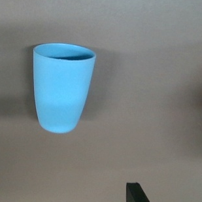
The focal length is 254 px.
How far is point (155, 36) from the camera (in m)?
0.339
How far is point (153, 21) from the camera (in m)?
0.332
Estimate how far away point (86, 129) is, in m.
0.388
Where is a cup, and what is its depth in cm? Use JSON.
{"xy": [61, 87], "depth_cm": 29.7}
